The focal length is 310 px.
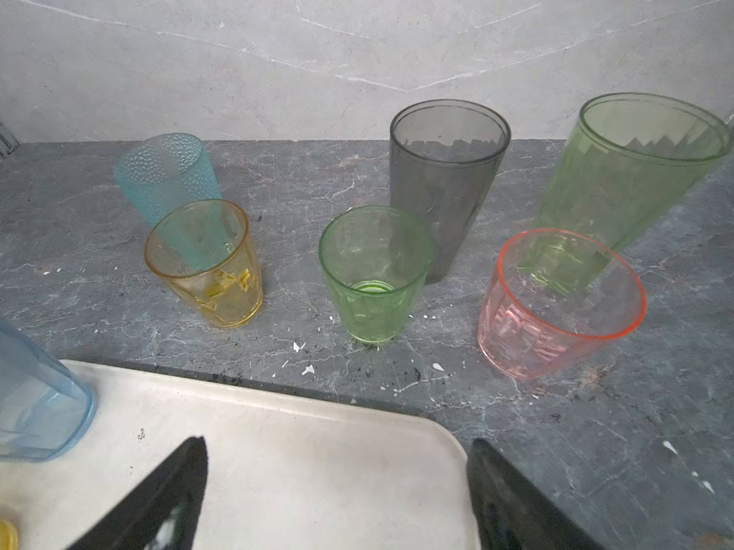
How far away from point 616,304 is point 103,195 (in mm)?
591

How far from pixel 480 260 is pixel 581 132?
0.453 ft

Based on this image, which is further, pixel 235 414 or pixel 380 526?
pixel 235 414

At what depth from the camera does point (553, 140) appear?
472 mm

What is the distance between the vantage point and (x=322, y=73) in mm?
437

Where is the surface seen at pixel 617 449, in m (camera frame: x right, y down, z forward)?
(0.176, 0.117, 0.239)

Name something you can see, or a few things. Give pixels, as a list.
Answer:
- pink tumbler [558,305]

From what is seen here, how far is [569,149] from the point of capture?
24.7cm

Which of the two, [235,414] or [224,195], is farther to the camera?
[224,195]

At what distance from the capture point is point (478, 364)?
0.897 ft

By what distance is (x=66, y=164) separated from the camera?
1.505ft

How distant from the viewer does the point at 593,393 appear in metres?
0.262

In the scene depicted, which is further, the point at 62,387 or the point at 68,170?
the point at 68,170

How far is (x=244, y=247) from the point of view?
0.232 m

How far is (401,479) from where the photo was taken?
0.219 m

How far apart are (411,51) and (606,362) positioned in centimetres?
39.8

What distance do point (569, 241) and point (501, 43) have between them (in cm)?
30.7

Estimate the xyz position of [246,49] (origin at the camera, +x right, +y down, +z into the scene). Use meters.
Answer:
(-0.171, -0.296, 0.416)
